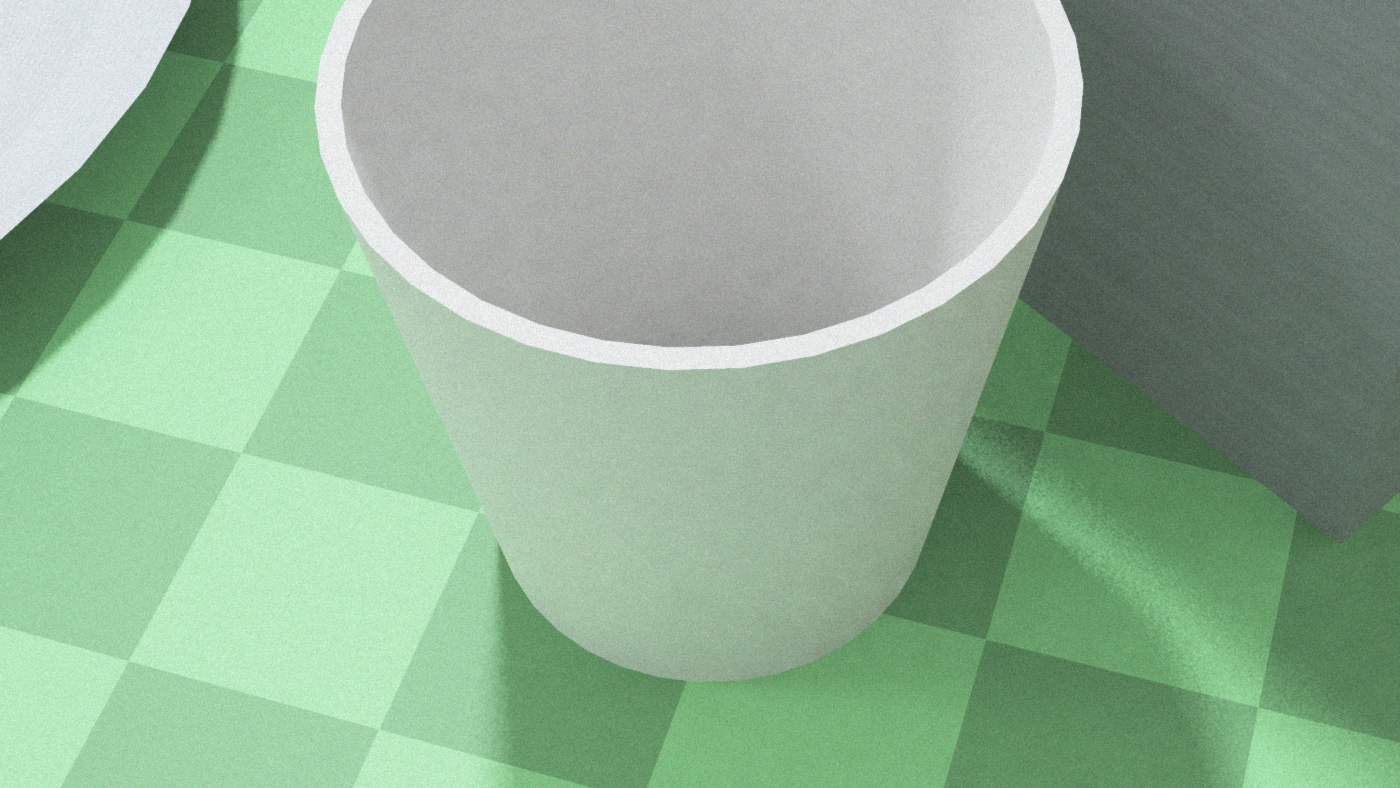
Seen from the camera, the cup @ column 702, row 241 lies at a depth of 34.1 centimetres.
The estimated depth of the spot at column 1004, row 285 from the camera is 26.3 centimetres.
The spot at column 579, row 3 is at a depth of 31.0 centimetres.
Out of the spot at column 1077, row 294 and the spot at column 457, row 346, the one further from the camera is the spot at column 1077, row 294.
